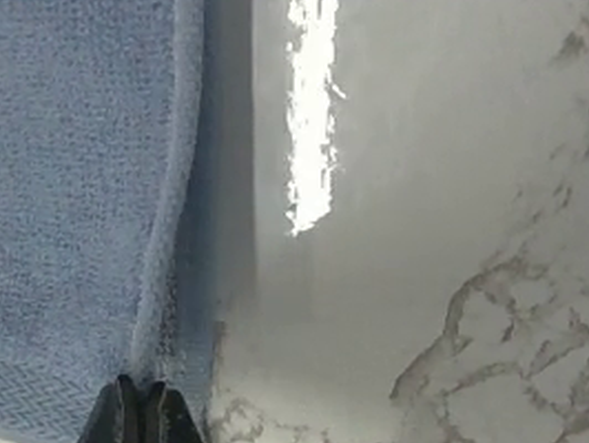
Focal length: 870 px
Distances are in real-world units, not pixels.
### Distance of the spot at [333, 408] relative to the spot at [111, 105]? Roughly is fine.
Close to 7 cm.

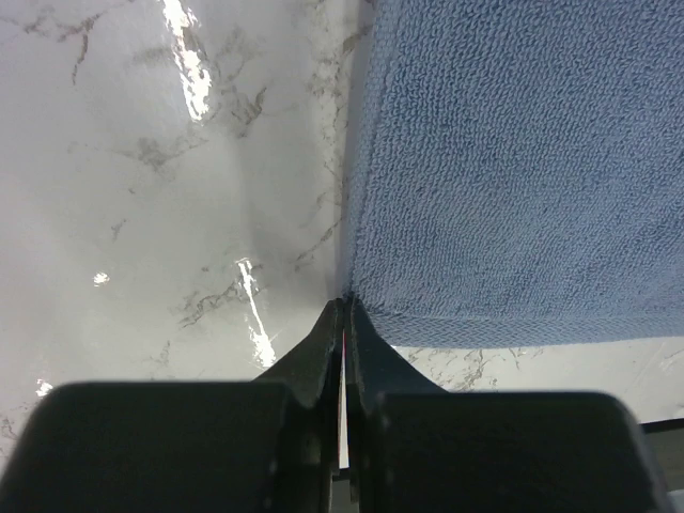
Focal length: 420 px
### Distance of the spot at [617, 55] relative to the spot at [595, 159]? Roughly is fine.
Close to 3 cm.

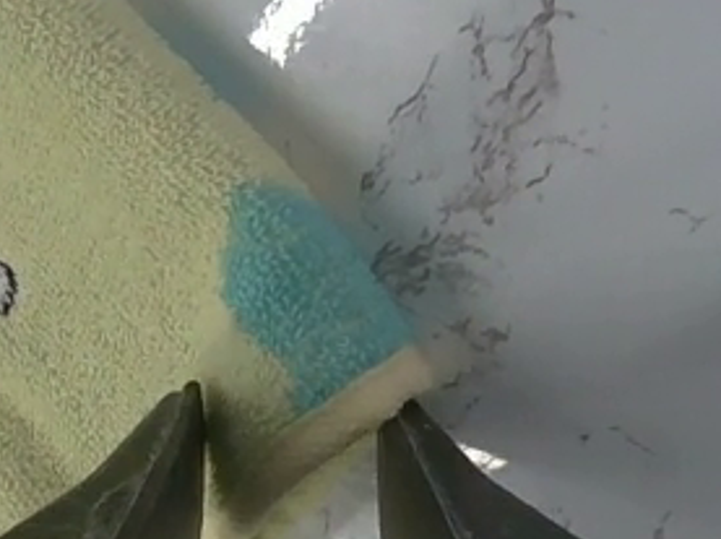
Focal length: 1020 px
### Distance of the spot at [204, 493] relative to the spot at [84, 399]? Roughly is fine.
Close to 3 cm.

